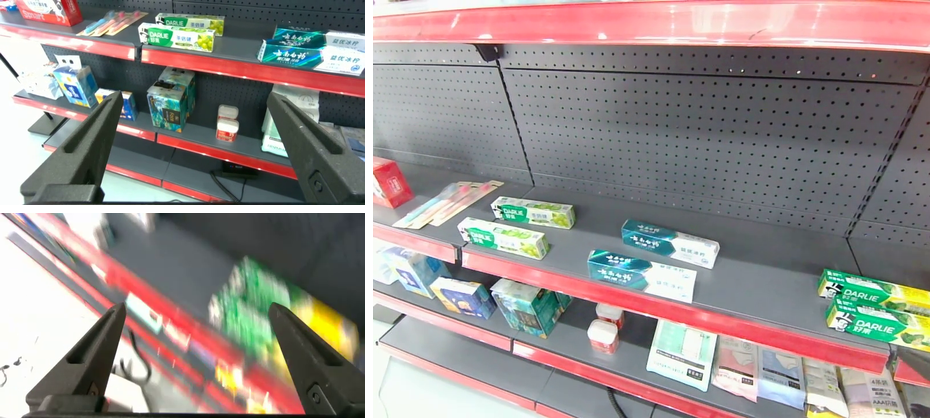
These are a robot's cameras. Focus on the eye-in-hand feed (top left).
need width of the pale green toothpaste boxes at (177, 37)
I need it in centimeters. Maybe 5.7cm.
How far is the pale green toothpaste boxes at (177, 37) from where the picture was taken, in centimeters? I'd say 50.2cm.
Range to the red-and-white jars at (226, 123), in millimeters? 730mm from the camera.
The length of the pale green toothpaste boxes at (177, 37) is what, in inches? It's 8.5in long.
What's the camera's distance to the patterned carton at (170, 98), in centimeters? Somewhere near 67.2cm.
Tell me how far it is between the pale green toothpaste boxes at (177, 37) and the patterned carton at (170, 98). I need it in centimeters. Around 23.4cm, point to point.
